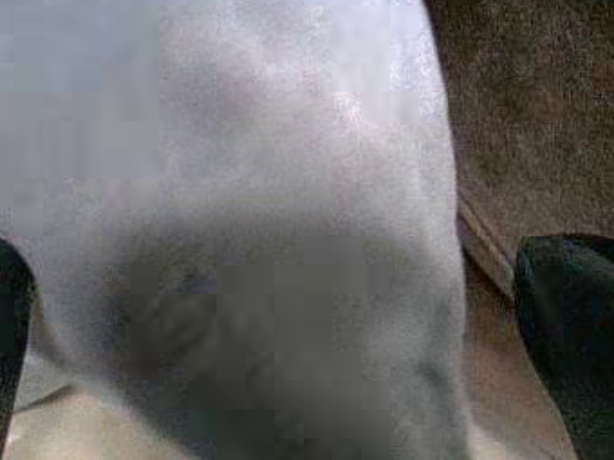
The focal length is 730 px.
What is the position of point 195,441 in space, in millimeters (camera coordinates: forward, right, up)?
(96, -15, -28)

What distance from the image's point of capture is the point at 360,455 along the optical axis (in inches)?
3.42

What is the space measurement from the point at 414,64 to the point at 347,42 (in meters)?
0.012

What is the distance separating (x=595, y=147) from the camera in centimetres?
21.7

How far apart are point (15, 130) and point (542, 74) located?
0.539ft

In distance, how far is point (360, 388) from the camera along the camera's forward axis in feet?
0.288

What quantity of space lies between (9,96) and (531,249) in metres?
0.071

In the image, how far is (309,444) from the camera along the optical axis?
0.280ft

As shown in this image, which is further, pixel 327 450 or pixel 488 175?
pixel 488 175

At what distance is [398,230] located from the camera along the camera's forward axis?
0.291 feet

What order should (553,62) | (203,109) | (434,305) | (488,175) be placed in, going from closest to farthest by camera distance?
1. (203,109)
2. (434,305)
3. (553,62)
4. (488,175)

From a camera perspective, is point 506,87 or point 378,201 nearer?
point 378,201

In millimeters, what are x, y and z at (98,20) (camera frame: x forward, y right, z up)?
(82, -24, 24)

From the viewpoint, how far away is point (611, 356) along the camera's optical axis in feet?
0.286

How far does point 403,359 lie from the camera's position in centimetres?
9.2

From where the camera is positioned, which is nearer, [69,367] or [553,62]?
[69,367]

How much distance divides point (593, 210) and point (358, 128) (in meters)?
0.169

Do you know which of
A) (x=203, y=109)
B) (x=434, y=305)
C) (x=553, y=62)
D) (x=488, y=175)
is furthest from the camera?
(x=488, y=175)

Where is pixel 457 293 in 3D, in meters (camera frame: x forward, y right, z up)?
(0.109, 0.021, -0.009)

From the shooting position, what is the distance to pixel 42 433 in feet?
1.489

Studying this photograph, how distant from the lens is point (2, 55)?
90mm

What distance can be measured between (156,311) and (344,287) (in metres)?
0.022
